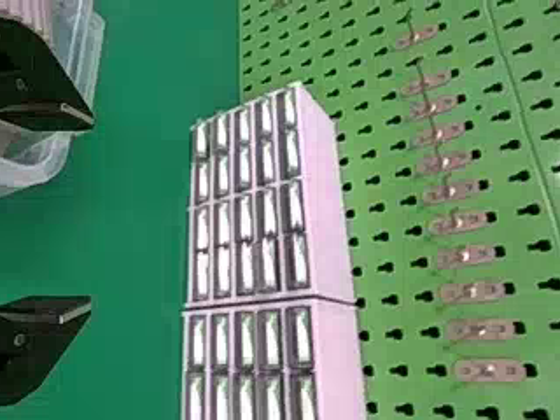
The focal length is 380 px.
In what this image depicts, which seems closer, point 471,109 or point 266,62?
point 471,109

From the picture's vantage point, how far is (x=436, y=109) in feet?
2.082

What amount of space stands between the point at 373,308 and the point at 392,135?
292 mm

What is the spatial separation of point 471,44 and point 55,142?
25.18 inches

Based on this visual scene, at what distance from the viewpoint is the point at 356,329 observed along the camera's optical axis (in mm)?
586

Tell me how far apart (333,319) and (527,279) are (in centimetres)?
25.6

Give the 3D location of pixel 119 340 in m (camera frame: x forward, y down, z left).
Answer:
(0.467, 0.167, 0.205)

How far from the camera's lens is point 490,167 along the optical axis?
569mm

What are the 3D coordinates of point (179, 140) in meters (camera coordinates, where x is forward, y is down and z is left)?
(0.655, -0.122, 0.178)

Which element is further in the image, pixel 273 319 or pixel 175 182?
pixel 175 182

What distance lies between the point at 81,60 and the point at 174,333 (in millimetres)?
388

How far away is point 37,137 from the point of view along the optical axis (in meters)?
0.315

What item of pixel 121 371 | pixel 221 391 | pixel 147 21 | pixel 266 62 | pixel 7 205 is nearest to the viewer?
pixel 7 205

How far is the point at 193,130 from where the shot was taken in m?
0.689

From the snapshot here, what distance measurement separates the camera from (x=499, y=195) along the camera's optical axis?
554mm

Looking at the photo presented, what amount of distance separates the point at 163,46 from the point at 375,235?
1.638 feet

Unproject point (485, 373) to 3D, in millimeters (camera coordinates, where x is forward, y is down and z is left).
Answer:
(499, 211, -264)

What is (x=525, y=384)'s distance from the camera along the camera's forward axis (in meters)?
0.478

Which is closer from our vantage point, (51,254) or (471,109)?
(51,254)

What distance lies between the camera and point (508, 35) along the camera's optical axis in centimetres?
61.3

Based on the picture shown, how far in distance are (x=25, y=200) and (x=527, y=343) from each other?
0.625 m

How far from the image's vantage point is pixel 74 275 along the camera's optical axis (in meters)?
0.431

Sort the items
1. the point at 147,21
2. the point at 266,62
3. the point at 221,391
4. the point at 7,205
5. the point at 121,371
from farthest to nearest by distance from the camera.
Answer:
1. the point at 266,62
2. the point at 147,21
3. the point at 221,391
4. the point at 121,371
5. the point at 7,205
